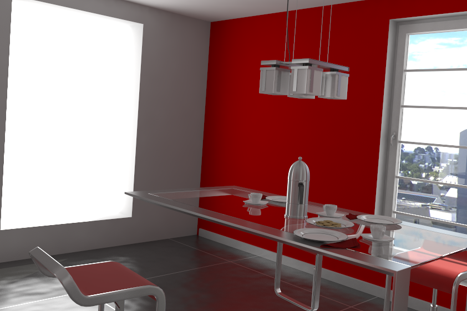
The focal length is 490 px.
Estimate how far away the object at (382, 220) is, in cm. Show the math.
Edge pixels: (357, 217), (401, 221)
Physical size ≈ 21.4 cm
Size in the image = sqrt((401 - 357)^2 + (221 - 217)^2) = 44 px
Depth = focal length * physical size / size in the image = 490 * 21.4 / 44 = 238.3 cm
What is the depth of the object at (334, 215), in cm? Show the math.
Edge pixels: (316, 213), (345, 214)
Physical size ≈ 14.0 cm
Size in the image = sqrt((345 - 316)^2 + (214 - 213)^2) = 29 px
Depth = focal length * physical size / size in the image = 490 * 14.0 / 29 = 236.6 cm
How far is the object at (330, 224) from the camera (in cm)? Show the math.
Edge pixels: (306, 221), (354, 224)
Physical size ≈ 21.4 cm
Size in the image = sqrt((354 - 306)^2 + (224 - 221)^2) = 48 px
Depth = focal length * physical size / size in the image = 490 * 21.4 / 48 = 218.5 cm
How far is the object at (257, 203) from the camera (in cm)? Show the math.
Edge pixels: (243, 201), (268, 203)
Physical size ≈ 13.3 cm
Size in the image = sqrt((268 - 243)^2 + (203 - 201)^2) = 25 px
Depth = focal length * physical size / size in the image = 490 * 13.3 / 25 = 260.7 cm
